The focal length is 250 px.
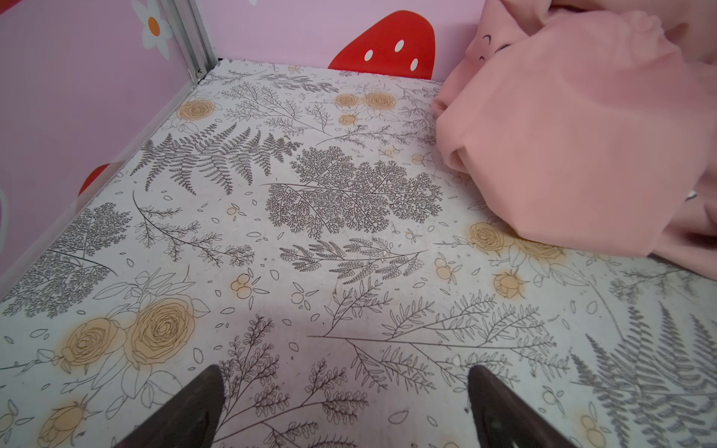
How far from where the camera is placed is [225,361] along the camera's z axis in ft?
0.487

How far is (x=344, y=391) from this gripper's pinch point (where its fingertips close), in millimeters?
57

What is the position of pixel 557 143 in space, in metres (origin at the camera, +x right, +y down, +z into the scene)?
(0.138, -0.056, 0.165)

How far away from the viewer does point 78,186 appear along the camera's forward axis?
10.05 inches

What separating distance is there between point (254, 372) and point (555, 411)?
17.1 cm

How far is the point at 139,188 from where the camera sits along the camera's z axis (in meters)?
0.222

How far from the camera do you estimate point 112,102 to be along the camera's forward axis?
0.281 m

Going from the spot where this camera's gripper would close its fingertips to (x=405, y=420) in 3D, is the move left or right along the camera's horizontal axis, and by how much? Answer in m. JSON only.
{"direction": "right", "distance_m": 0.032}

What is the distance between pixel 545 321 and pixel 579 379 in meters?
0.032

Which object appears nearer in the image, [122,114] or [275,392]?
[275,392]

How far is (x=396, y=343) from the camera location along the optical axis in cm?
15.6

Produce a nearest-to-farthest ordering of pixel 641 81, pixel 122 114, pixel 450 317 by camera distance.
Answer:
pixel 450 317 → pixel 641 81 → pixel 122 114

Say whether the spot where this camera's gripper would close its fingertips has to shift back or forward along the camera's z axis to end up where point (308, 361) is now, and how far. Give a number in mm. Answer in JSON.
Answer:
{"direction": "forward", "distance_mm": 56}

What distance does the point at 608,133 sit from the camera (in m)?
0.157

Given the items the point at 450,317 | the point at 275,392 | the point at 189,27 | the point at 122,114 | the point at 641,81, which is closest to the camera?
the point at 275,392

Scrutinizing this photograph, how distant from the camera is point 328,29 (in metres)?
0.351

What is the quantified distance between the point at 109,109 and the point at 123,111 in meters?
0.016

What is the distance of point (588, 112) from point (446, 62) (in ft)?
0.832

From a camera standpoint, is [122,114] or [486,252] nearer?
[486,252]

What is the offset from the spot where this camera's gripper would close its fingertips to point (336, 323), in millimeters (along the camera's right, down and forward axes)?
(-7, 3, 68)

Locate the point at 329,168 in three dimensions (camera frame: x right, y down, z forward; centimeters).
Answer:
(-1.9, -5.9, 24.1)

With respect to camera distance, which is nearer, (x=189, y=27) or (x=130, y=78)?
(x=130, y=78)

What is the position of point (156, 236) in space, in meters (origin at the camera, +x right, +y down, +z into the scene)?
(-0.149, 0.001, 0.195)

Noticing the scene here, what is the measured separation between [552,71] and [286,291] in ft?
0.756

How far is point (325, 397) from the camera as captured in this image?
0.140m

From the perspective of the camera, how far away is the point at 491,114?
0.598ft

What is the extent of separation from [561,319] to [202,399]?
207mm
